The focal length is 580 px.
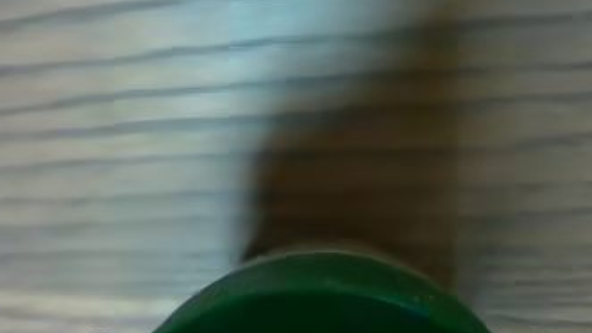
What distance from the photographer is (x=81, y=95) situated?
15.2 cm

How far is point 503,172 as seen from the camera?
14.1cm

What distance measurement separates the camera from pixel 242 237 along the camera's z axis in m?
0.159

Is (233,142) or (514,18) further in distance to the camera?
(233,142)

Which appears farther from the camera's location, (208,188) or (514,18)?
(208,188)

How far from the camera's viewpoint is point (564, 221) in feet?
0.469

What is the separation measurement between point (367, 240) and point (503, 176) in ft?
0.127

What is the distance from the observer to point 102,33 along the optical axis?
14.5 cm

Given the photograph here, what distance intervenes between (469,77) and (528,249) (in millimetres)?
49

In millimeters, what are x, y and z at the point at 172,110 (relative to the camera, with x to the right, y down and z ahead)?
(-31, -14, 149)

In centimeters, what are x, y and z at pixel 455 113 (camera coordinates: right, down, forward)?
(3.9, -1.3, 13.8)

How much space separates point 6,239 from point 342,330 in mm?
135

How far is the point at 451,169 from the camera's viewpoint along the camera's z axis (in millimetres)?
143

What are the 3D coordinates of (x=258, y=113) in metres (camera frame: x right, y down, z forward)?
(-0.009, -0.013, 0.146)

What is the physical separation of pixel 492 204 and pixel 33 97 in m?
0.121

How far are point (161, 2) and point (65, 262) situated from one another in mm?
80

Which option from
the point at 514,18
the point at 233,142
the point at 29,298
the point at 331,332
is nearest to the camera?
the point at 331,332

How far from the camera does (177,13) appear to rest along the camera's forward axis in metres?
0.140

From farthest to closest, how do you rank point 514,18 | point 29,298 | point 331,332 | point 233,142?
point 29,298 → point 233,142 → point 514,18 → point 331,332

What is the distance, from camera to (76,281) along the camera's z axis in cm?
17.3

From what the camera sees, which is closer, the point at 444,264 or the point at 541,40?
the point at 541,40

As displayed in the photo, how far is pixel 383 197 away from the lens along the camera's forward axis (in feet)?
0.488

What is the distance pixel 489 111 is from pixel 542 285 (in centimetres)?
5.1
